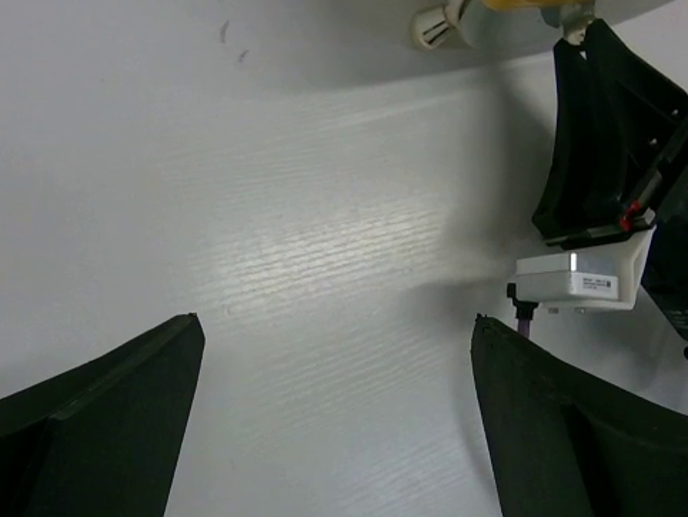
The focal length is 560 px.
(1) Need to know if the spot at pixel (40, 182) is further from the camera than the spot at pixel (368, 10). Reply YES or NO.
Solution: NO
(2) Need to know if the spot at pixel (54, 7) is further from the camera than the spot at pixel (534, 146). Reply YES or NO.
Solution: NO
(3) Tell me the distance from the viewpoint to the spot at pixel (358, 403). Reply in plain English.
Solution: The distance from the camera to the spot at pixel (358, 403) is 324 mm.
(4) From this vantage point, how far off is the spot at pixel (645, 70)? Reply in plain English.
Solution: Measured from the camera, the spot at pixel (645, 70) is 324 mm away.
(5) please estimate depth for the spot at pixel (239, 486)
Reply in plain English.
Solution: The distance between the lens and the spot at pixel (239, 486) is 294 mm.
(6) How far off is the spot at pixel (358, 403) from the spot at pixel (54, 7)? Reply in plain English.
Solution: Taking depth into account, the spot at pixel (54, 7) and the spot at pixel (358, 403) are 265 mm apart.
